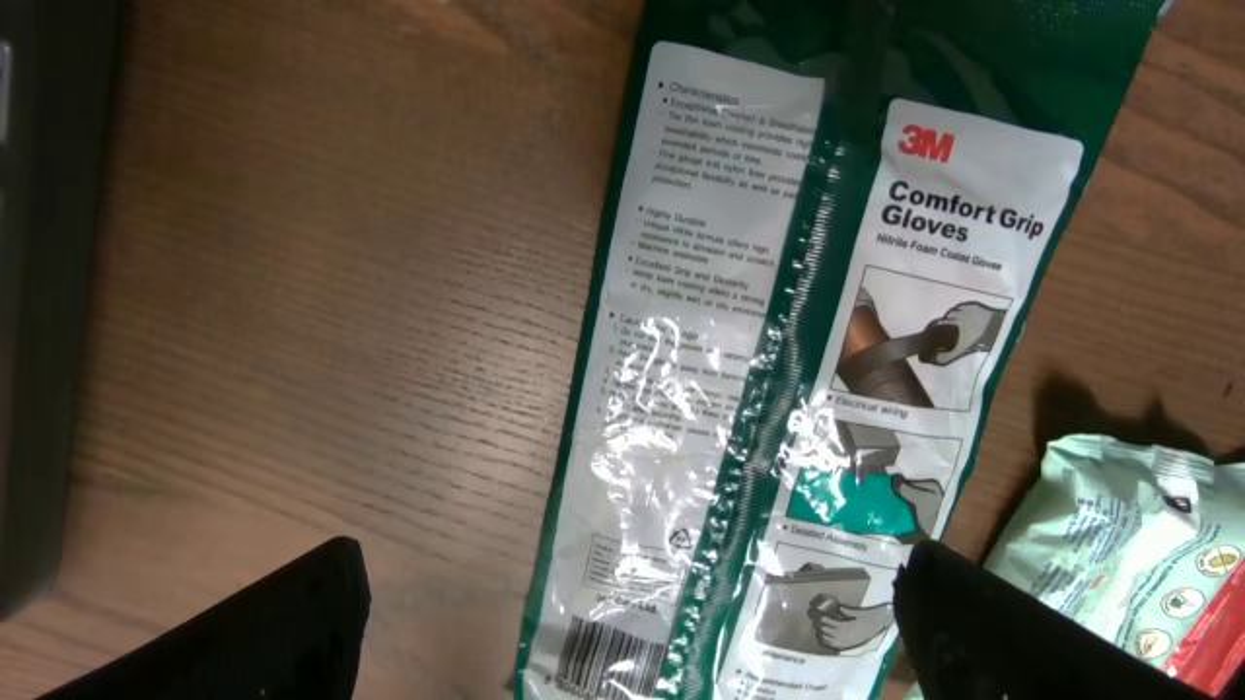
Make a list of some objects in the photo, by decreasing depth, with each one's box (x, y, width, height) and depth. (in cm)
green snack packet: [986, 436, 259, 258], 19.9 cm
green glove package: [516, 0, 645, 700], 18.3 cm
black plastic object: [0, 0, 119, 616], 16.8 cm

